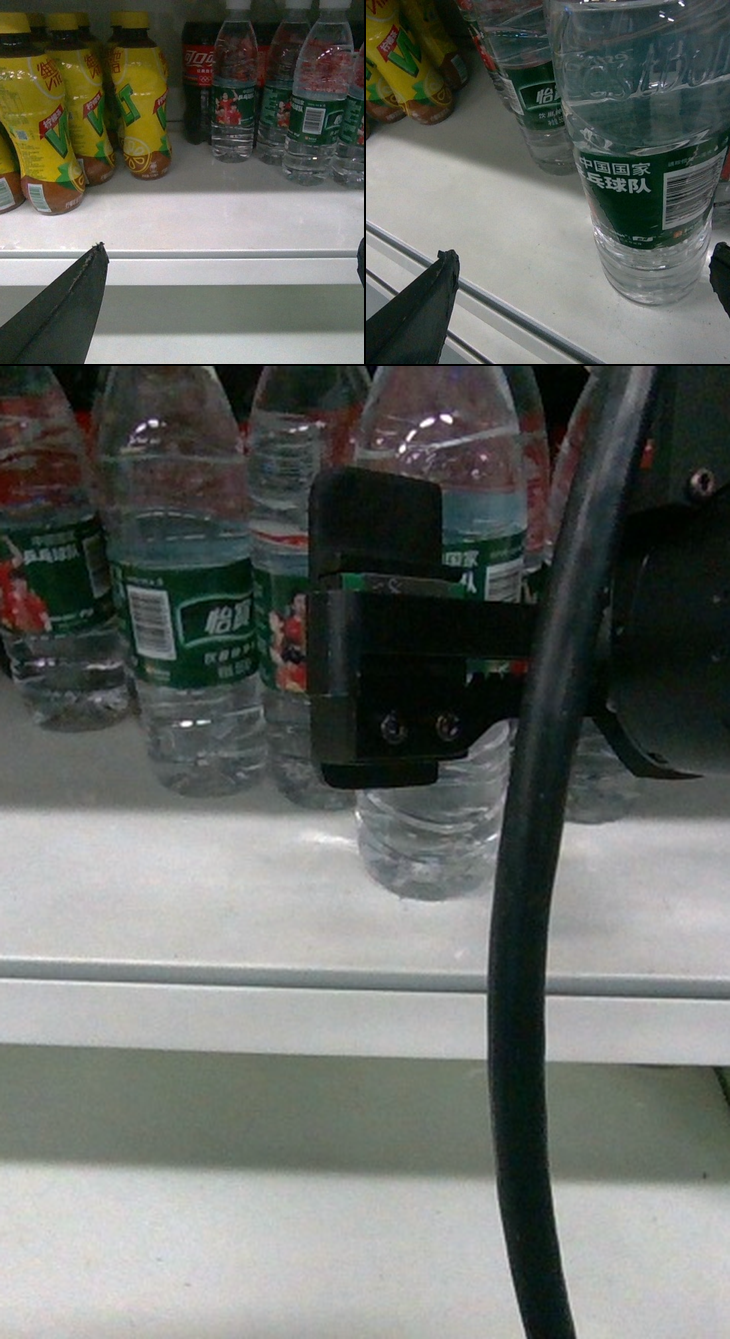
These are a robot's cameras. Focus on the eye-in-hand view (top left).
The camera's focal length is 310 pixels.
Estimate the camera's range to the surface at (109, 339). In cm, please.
approximately 49.0 cm
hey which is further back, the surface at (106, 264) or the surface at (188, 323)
the surface at (188, 323)
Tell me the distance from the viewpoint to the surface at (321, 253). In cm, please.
approximately 29.2 cm
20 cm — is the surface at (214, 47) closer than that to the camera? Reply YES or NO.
NO
